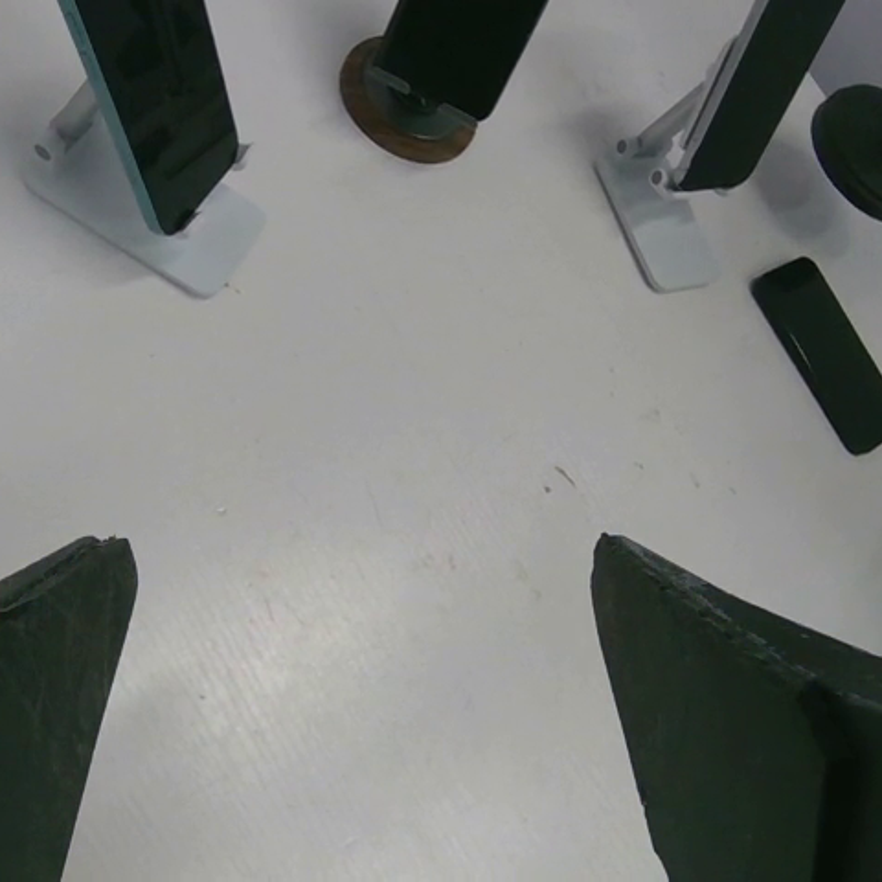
To place the white stand near x=76, y=175 at the black phone near x=454, y=41, which direction across the image would it travel, left or right?
1) left
2) right
Answer:
2) right
The black phone near x=454, y=41 won't move. To reach it, does the white stand near x=76, y=175 go up or down in the image?
1) up
2) down
Answer:
1) up
Moving 20 centimetres along the pointing direction, do the gripper's fingertips overshoot the black phone near x=454, y=41?
1) Yes
2) No
Answer:
2) No
